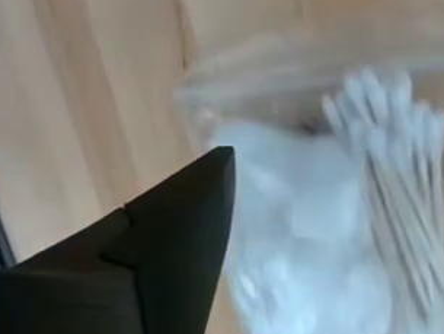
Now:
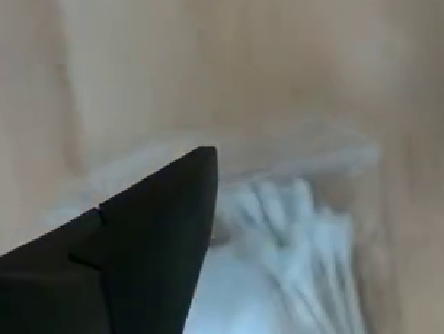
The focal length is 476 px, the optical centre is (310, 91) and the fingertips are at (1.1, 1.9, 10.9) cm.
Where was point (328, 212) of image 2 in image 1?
[425, 109]
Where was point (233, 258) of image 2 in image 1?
[334, 151]
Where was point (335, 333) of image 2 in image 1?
[425, 214]
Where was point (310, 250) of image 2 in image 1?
[408, 140]
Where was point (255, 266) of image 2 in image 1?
[354, 158]
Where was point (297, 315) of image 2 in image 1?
[393, 195]
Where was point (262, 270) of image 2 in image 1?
[362, 159]
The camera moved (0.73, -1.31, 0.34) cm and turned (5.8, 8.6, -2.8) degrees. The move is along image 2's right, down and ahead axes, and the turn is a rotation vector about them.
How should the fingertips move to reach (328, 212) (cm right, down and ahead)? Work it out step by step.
In image 1: (425, 109)
Lens distortion: small
Without the rotation = (425, 109) rotated by (-5.8, -8.6, 2.8) degrees = (350, 160)
Parallax in y = 160 - 212 = -52 px
Pixels from centre = 160 - 91 = 69 px
Depth = (focal length · move down - pixels from centre · move ahead) / parallax = (476 · (-1.31) - 69 · 0.34) / (-52) = (-623.56 - 23.46) / (-52) = -647.02 / (-52) = 12.4 cm
Right of the camera = (x - centre x) · depth / focal length = (328 - 310) · 12.4 / 476 = 0.5 cm
Down from the camera = (y - centre y) · depth / focal length = (212 - 91) · 12.4 / 476 = 3.2 cm
From the fingertips = (right, down, depth) - fingertips = (0.5, 3.2, 12.4) - (1.1, 1.9, 10.9) = (-0.6, 1.3, 1.5) cm
If I closed now, would that point be between the fingertips? maybe
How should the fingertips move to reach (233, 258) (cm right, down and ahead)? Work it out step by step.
In image 1: (334, 151)
Lens distortion: small
Without the rotation = (334, 151) rotated by (-5.8, -8.6, 2.8) degrees = (258, 201)
Parallax in y = 201 - 258 = -57 px
Pixels from centre = 201 - 91 = 110 px
Depth = (focal length · move down - pixels from centre · move ahead) / parallax = (476 · (-1.31) - 110 · 0.34) / (-57) = (-623.56 - 37.4) / (-57) = -660.96 / (-57) = 11.6 cm
Right of the camera = (x - centre x) · depth / focal length = (233 - 310) · 11.6 / 476 = -1.9 cm
Down from the camera = (y - centre y) · depth / focal length = (258 - 91) · 11.6 / 476 = 4.1 cm
From the fingertips = (right, down, depth) - fingertips = (-1.9, 4.1, 11.6) - (1.1, 1.9, 10.9) = (-3.0, 2.2, 0.7) cm
If I closed now, would that point be between the fingertips? no
